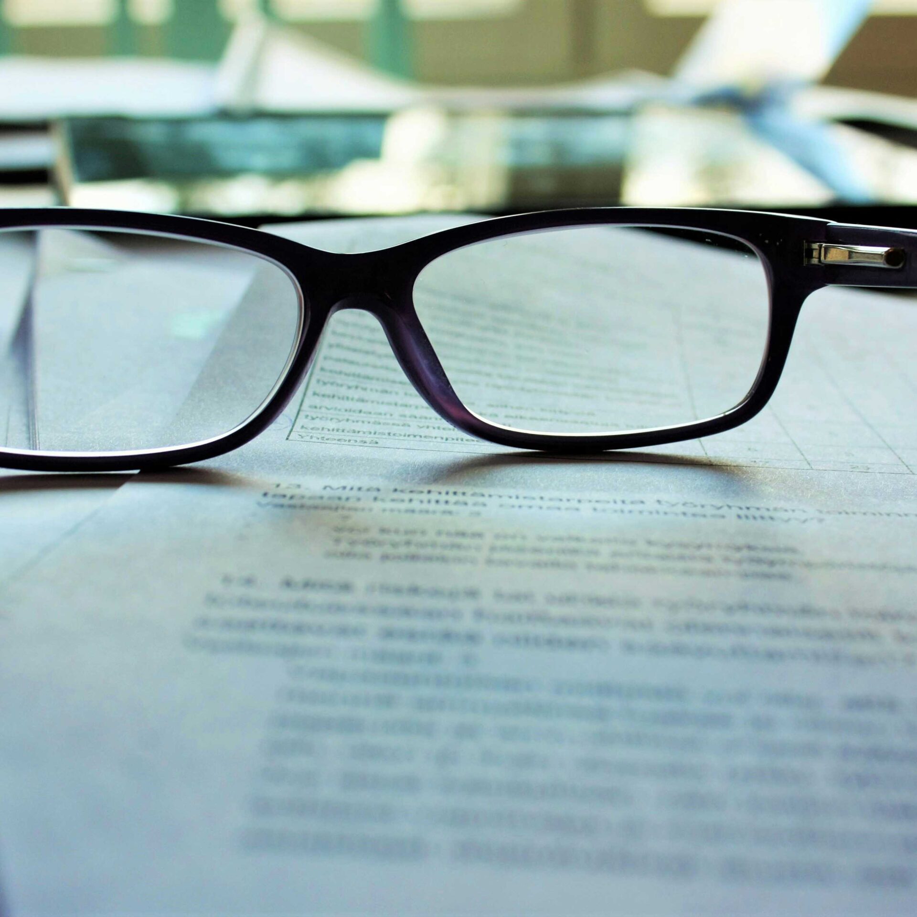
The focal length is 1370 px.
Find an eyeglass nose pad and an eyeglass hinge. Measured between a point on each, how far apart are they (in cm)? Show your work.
Eyeglass nose pad: pixel (413, 354), depth ≈ 18.7 cm
Eyeglass hinge: pixel (854, 255), depth ≈ 18.6 cm
Difference in the image plane ≈ 6.2 cm
Depth difference = 18.7 − 18.6 = 0.1 cm
Distance = √(difference in the image plane² + depth difference²) = √(6.2² + 0.1²) = 6.2 cm
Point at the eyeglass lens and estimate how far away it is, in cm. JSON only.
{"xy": [598, 325], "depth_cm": 21.5}
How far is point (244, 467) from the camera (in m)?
0.178
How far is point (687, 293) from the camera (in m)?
0.230
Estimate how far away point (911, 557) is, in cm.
16.0
